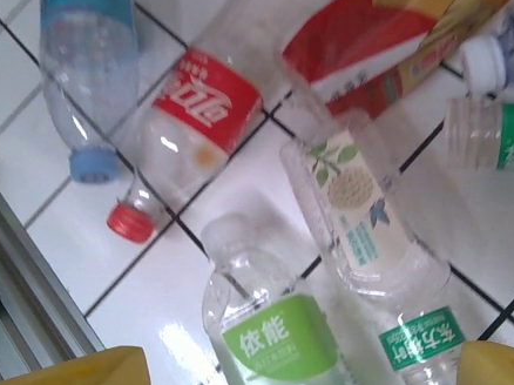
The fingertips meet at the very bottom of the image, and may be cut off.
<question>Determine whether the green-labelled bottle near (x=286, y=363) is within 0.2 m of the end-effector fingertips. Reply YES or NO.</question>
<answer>YES</answer>
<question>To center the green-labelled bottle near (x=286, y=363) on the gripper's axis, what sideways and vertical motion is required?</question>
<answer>0.005 m to the left, 0.102 m down</answer>
